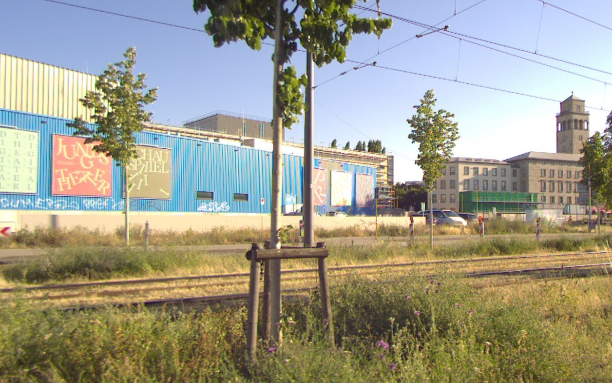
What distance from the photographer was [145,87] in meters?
15.0

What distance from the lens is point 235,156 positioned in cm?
5078

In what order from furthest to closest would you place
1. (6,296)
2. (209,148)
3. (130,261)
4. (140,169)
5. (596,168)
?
(209,148) > (140,169) > (596,168) > (130,261) > (6,296)

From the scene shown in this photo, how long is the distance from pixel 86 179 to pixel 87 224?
1389 cm

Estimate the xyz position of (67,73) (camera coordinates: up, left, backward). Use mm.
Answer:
(12817, 26738, -58628)

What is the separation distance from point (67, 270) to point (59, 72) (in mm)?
53051

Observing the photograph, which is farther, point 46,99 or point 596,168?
point 46,99

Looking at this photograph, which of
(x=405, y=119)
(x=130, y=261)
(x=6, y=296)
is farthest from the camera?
(x=405, y=119)

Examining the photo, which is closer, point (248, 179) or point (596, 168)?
point (596, 168)

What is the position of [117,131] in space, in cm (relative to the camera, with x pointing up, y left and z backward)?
(167, 533, -1459)

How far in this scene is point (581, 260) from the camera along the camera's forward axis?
13979mm

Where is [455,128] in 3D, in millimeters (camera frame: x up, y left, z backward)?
(2509, -6169, -19260)

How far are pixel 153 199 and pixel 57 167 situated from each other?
7968 mm

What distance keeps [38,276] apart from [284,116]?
9.88 meters

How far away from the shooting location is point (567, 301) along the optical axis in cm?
697

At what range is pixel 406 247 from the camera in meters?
18.0

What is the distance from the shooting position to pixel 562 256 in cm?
1522

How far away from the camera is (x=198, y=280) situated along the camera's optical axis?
35.0ft

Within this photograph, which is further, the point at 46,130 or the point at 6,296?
the point at 46,130

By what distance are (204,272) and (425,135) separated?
10.3 m

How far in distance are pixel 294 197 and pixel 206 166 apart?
12.5 m

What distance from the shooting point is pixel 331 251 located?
15924 mm

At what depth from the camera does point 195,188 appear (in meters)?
47.3
